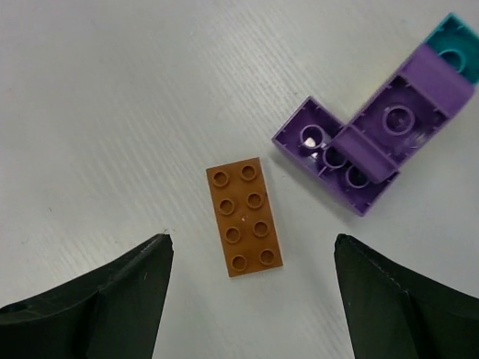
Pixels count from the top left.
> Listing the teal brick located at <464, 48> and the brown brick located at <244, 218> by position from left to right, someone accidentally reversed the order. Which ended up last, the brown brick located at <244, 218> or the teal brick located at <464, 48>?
the brown brick
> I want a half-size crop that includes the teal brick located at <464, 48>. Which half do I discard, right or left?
left
